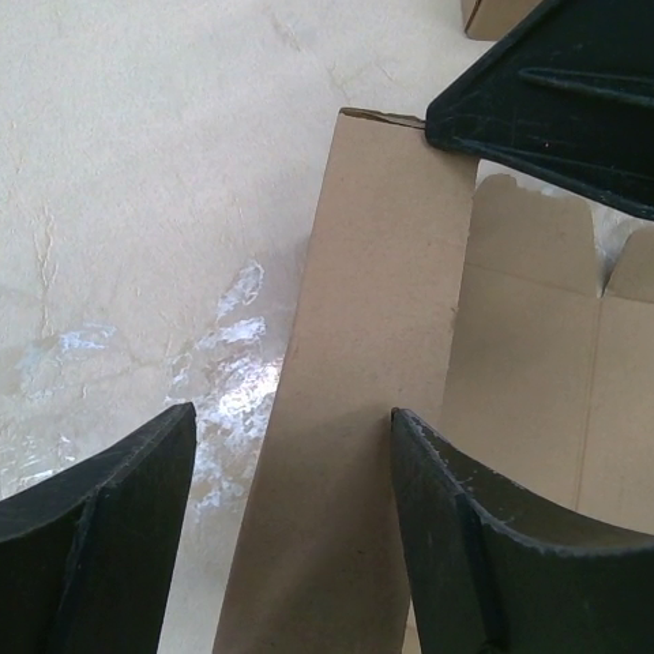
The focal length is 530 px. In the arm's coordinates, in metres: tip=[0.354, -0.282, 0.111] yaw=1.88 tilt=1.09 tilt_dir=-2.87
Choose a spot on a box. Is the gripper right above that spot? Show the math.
Box: at (319, 585)
Where the gripper would land: (291, 419)
Offset right in the image ≈ 0.008 m
Offset up in the image ≈ -0.044 m
Image right, in the arm's axes = (cos(yaw), sin(yaw)) = (cos(1.88), sin(1.88)) = (-0.304, 0.953)
Image up, in the arm's axes = (-sin(yaw), cos(yaw)) = (-0.953, -0.304)
Move = offset right × image right + offset up × image up = 0.008 × (-0.304, 0.953) + (-0.044) × (-0.953, -0.304) = (0.039, 0.021) m
Target = tip + move = (0.354, -0.282) + (0.039, 0.021) = (0.393, -0.261) m
Length of the move = √(0.039² + 0.021²) = 0.044 m
Lined up (within 0.02 m)? 0.044 ≥ 0.02, so no
